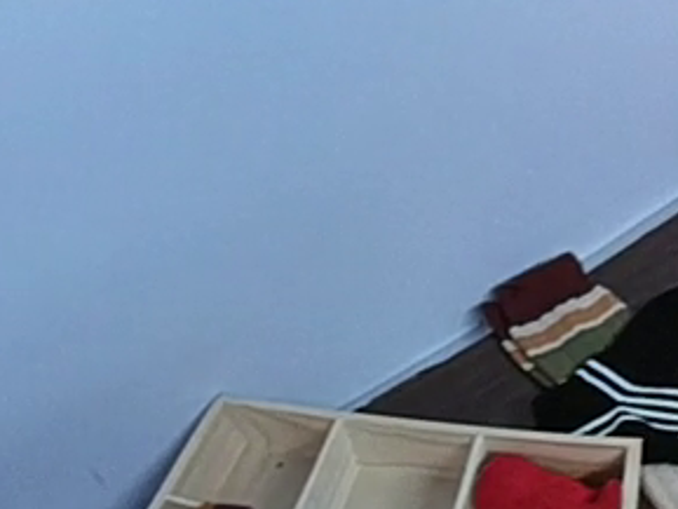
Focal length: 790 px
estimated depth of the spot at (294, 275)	51 centimeters.
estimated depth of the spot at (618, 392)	47 centimeters.
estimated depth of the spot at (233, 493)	49 centimeters.
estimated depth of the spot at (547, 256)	61 centimeters.
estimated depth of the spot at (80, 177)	41 centimeters.
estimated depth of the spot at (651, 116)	61 centimeters.
